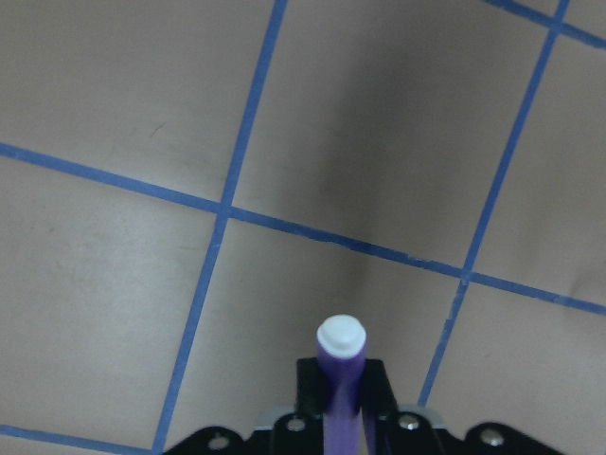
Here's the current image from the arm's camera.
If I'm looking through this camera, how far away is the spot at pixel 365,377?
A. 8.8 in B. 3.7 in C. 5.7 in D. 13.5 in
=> C
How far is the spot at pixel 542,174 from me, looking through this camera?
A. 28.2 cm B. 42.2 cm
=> B
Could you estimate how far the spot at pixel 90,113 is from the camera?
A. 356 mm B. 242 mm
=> A
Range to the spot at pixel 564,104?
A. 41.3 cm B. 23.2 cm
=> A
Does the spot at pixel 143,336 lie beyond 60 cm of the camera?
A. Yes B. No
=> B
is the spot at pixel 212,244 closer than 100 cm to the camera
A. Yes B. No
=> A
